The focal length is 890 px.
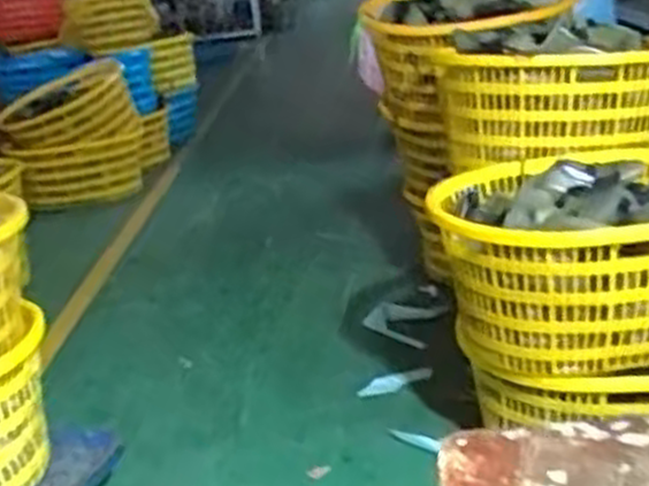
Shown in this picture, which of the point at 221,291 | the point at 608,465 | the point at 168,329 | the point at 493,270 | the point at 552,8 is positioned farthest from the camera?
the point at 221,291

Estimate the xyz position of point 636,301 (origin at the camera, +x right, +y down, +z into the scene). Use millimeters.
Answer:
(500, 94, 1402)

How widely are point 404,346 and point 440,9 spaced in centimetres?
86.3

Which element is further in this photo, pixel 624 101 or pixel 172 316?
pixel 172 316

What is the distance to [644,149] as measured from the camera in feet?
5.68

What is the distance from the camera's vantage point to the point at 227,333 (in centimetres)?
251.3

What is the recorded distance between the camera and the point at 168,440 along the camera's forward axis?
6.463 ft

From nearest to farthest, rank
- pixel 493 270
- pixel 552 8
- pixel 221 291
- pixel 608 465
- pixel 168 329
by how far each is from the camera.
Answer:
1. pixel 608 465
2. pixel 493 270
3. pixel 552 8
4. pixel 168 329
5. pixel 221 291

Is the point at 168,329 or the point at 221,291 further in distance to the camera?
the point at 221,291

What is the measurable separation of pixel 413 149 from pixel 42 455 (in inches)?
49.30

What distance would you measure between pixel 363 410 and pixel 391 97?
2.778 ft

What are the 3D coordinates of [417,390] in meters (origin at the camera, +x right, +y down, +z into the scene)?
(0.210, 0.334, 2.010)

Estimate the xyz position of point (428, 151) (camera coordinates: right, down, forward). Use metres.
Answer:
(0.274, -0.242, 2.333)

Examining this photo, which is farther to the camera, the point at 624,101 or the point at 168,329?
the point at 168,329

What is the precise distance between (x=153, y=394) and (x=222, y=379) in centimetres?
17.1

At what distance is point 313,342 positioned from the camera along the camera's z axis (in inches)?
93.19

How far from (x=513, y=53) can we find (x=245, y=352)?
3.522ft

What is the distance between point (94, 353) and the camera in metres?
2.41

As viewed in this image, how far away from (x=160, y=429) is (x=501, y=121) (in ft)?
3.29

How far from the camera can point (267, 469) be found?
1.85 meters

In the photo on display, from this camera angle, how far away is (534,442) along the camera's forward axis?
64.1 cm

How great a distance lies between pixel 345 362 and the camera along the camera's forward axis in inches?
87.20

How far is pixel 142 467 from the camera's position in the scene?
1898mm
